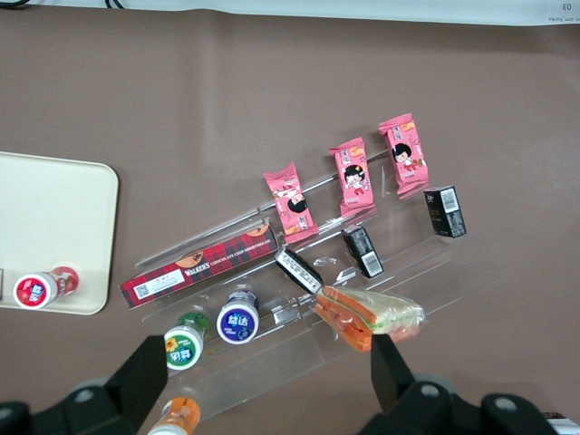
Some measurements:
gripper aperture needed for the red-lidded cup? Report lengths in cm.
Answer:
The real width of the red-lidded cup is roughly 4.9 cm.
